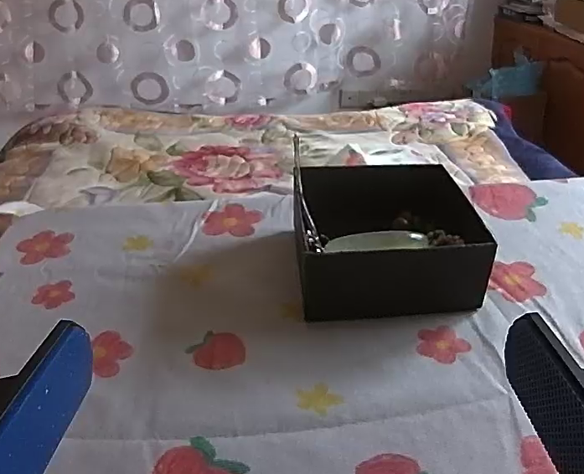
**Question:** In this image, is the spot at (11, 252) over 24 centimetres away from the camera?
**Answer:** Yes

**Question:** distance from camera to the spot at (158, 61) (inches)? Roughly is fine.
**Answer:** 80 inches

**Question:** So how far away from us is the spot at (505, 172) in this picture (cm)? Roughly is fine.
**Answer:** 116 centimetres

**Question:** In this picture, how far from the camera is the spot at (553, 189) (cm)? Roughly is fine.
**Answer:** 51 centimetres

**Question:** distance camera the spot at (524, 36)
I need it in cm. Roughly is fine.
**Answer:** 193 centimetres

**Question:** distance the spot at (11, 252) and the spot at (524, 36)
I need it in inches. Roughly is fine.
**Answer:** 85 inches

